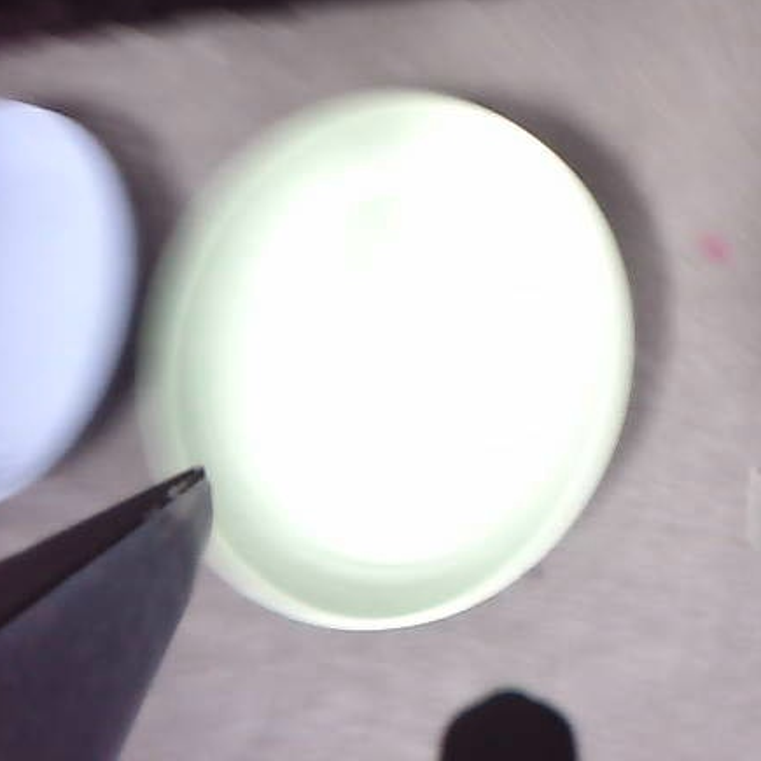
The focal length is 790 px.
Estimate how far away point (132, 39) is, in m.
0.401
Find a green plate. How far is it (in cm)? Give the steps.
Pixel: (389, 322)
Edge pixels: (389, 91), (389, 627)
Span in pixels = 627 - 91 = 536 px
True span ~ 21.2 cm
Depth = focal length * true span / span in pixels = 790 * 21.2 / 536 = 31.2 cm
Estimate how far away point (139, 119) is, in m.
0.391
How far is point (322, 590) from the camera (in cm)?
31.2
